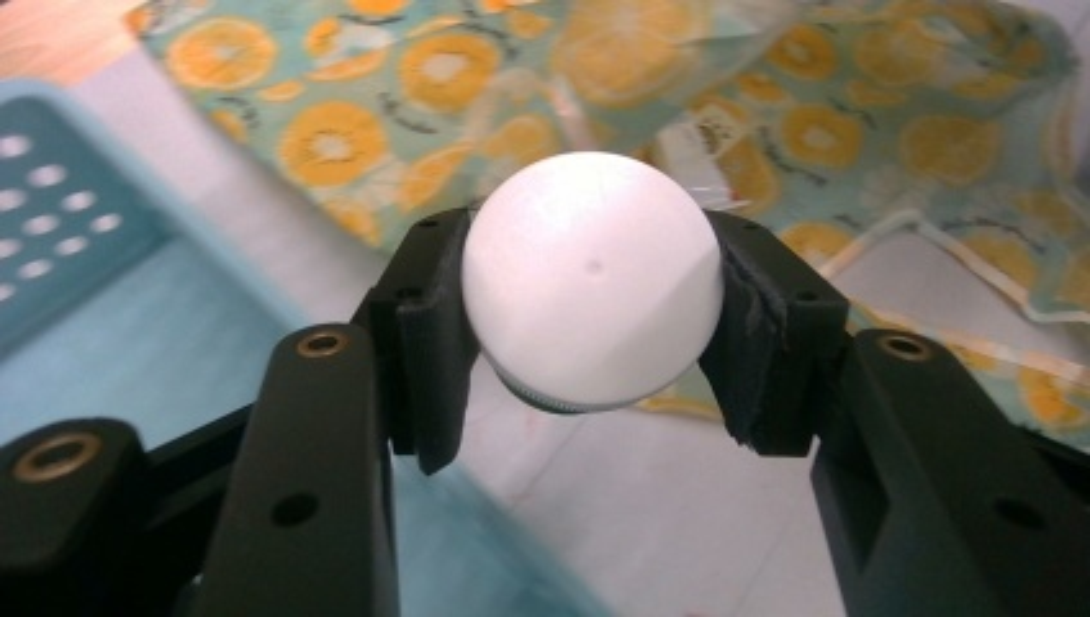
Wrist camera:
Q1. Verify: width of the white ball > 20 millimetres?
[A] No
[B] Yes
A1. B

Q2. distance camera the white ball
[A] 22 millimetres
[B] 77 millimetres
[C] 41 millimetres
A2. B

